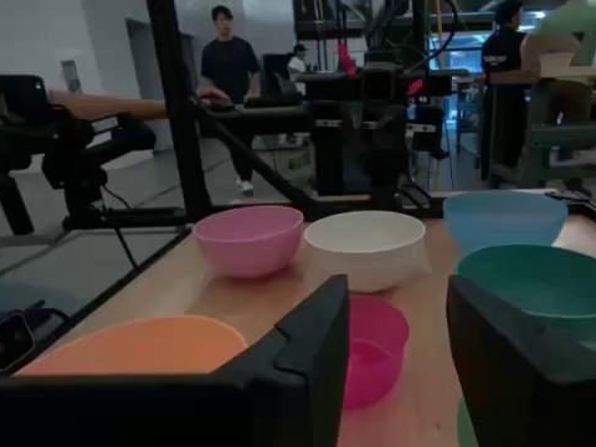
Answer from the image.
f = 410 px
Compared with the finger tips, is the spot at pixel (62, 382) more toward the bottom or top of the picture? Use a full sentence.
The spot at pixel (62, 382) is closer to the bottom edge than the finger tips.
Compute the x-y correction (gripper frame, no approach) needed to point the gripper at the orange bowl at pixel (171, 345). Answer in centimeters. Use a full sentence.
The alignment correction needed for the orange bowl at pixel (171, 345) in the gripper's own frame is 16.8 cm to the left and 16.2 cm down.
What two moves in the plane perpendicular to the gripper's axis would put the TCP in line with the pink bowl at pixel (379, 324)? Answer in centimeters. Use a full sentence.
In the gripper frame, pointing the fingers straight at the pink bowl at pixel (379, 324) calls for a shift of 1.1 cm to the right and 17.2 cm down.
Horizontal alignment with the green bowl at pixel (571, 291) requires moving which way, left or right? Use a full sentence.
With respect to the fingers, the green bowl at pixel (571, 291) is located on the right.
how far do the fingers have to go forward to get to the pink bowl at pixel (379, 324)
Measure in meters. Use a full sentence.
The fingertips would draw even with the pink bowl at pixel (379, 324) after a forward move of 0.235 m.
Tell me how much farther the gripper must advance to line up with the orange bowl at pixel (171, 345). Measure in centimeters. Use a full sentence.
Depth-wise, along the approach, the orange bowl at pixel (171, 345) lies in front of the fingers by 18.9 cm.
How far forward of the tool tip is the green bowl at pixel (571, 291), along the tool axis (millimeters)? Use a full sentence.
Only counting the approach direction, the green bowl at pixel (571, 291) is forward of the fingertip plane by 265 mm.
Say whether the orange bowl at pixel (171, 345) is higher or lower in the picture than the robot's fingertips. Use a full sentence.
The orange bowl at pixel (171, 345) is lower in the picture.
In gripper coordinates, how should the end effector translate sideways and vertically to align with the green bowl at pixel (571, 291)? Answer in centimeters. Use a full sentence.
The alignment correction needed for the green bowl at pixel (571, 291) in the gripper's frame is 20.8 cm to the right and 15.3 cm down.
